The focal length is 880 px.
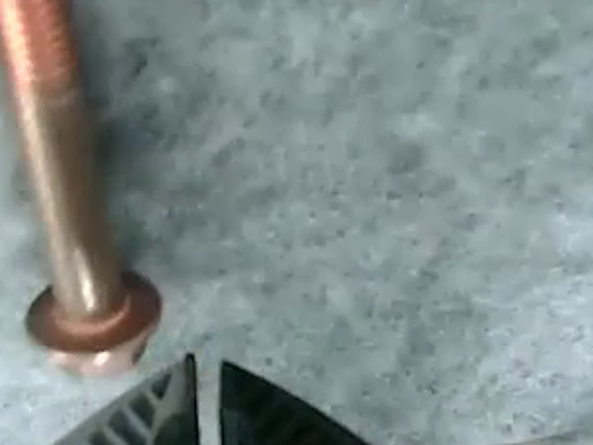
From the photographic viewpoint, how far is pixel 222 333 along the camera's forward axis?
15.5 centimetres

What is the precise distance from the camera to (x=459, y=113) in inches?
5.18

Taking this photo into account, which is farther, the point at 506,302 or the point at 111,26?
the point at 506,302

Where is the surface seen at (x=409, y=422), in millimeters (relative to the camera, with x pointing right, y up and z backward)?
(24, -42, -182)

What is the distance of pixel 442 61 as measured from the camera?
4.90 inches

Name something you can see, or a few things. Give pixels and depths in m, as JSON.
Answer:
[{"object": "copper bolt", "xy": [49, 111], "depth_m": 0.114}]

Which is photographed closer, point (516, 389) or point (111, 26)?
point (111, 26)

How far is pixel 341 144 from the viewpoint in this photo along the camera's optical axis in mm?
133

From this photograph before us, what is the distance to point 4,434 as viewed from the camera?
16.4 centimetres

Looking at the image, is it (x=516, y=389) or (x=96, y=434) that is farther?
(x=516, y=389)

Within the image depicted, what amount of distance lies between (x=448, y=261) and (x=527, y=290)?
0.02m

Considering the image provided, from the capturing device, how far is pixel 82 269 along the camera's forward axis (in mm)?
129

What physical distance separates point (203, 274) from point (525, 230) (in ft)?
0.18

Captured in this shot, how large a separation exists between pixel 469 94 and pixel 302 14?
0.095 feet

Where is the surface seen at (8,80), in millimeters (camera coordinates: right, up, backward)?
(-36, 18, -113)

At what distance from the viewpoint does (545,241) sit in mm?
154

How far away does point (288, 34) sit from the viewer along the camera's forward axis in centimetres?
11.8
